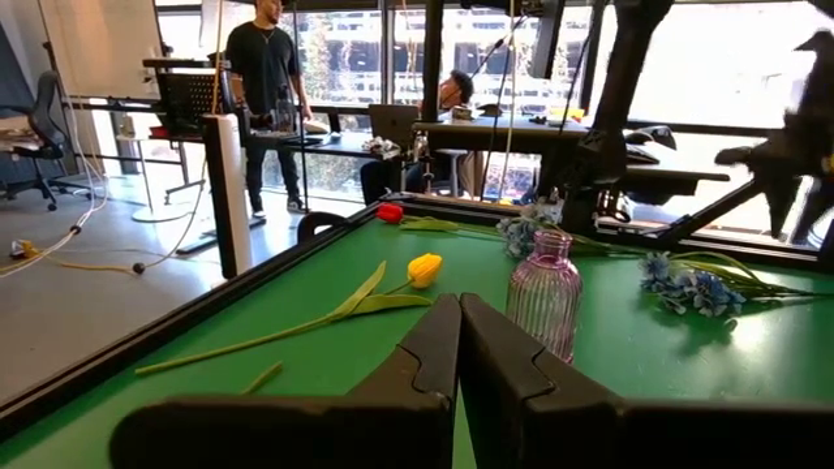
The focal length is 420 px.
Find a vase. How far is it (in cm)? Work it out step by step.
Pixel: (545, 280)
Endpoints: (508, 289), (578, 298)
Apparent span = sqrt((578 - 508)**2 + (298 - 289)**2) = 71 px
Physical span ~ 5.8 cm
Depth = focal length * physical span / apparent span = 420 * 5.8 / 71 = 34.3 cm
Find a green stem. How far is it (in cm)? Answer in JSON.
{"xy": [274, 370], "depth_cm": 36.5}
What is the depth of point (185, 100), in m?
2.415
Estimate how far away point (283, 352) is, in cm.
39.0
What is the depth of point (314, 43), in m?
3.275
